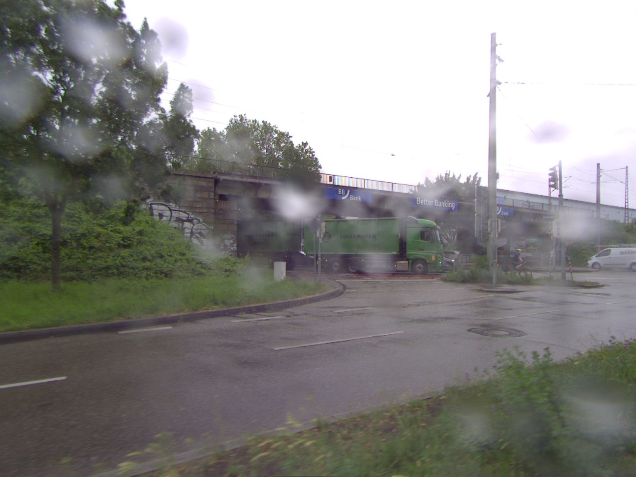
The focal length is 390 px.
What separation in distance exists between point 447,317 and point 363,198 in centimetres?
2463

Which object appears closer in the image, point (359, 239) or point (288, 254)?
point (359, 239)

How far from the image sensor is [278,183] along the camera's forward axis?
30.1 metres

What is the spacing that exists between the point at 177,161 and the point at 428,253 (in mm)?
18169

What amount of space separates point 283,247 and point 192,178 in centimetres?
850

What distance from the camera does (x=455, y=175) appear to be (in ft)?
240

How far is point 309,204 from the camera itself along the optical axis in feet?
119

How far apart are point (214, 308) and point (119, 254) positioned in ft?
26.4

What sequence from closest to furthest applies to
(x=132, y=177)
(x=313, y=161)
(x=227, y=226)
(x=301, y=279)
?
(x=132, y=177) < (x=301, y=279) < (x=227, y=226) < (x=313, y=161)

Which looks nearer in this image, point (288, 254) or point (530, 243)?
point (288, 254)

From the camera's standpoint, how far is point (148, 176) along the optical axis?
37.9 ft

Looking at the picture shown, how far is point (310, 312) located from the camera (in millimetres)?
10598

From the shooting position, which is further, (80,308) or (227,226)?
(227,226)

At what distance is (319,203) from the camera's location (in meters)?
34.6

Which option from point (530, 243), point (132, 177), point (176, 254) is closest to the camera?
point (132, 177)

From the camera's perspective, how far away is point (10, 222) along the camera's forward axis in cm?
1464

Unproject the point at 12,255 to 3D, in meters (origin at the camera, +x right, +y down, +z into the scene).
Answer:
(-10.51, 0.57, 13.03)

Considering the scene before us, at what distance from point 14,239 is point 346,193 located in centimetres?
2317

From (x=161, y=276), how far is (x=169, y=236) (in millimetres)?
6357

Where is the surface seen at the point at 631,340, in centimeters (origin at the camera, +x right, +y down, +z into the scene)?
(471, 147, 607)

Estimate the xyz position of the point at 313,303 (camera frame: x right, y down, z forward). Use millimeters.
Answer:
(-158, 1951, 12207)

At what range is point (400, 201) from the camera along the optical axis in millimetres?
37768

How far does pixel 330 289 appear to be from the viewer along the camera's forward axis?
16.0m
